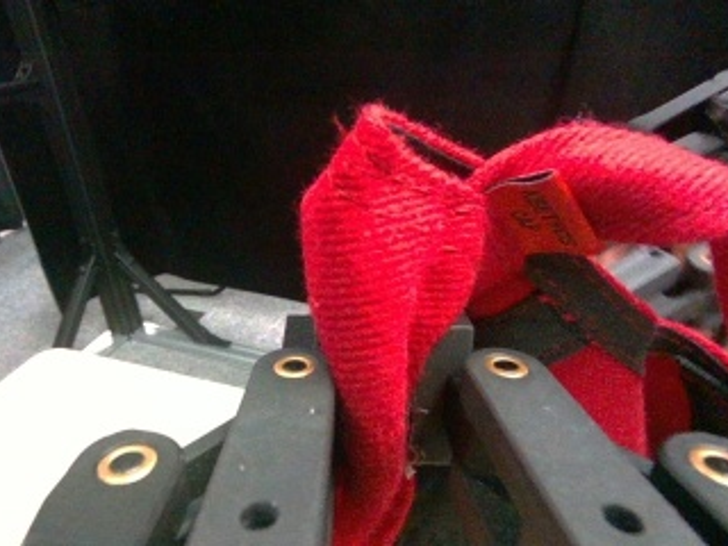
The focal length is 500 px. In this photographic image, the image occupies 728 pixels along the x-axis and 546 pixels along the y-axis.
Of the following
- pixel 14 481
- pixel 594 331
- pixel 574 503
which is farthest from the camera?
pixel 14 481

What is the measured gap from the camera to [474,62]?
102.9 centimetres

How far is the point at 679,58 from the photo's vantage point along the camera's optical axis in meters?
0.940

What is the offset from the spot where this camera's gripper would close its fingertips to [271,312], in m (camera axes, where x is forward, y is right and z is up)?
(1.585, -0.323, -0.131)

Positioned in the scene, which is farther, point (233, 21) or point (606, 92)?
point (233, 21)

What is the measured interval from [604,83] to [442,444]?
3.542 ft

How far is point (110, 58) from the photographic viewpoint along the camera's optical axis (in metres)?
1.246

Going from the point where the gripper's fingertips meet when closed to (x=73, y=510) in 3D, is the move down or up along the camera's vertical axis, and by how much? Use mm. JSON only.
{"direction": "down", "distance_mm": 17}

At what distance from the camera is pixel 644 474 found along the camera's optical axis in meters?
0.063

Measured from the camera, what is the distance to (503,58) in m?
1.012

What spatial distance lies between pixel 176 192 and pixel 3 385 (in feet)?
3.229

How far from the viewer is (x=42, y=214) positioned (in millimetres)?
1284

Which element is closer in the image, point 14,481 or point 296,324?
point 296,324

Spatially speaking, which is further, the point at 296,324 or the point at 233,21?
the point at 233,21

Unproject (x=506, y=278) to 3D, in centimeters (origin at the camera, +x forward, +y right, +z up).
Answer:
(9.7, 2.7, -0.1)

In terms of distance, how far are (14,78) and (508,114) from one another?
1161mm

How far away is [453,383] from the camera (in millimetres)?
83

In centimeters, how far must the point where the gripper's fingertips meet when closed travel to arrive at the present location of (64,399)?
49.8

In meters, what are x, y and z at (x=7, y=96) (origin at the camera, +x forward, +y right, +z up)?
(1.095, -0.840, 0.417)

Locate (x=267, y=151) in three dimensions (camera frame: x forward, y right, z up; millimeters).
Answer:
(1257, -250, 313)

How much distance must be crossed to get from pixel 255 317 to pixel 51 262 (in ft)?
2.119

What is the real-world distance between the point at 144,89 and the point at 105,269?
534 mm

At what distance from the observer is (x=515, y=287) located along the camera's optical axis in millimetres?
98

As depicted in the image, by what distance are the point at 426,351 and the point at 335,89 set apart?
1146 millimetres

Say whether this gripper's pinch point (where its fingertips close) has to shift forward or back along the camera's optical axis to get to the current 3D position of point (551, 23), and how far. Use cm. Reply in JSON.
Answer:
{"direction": "forward", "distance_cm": 85.2}

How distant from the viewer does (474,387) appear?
0.075 metres

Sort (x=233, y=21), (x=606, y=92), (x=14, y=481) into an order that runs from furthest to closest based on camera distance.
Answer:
(x=233, y=21) → (x=606, y=92) → (x=14, y=481)
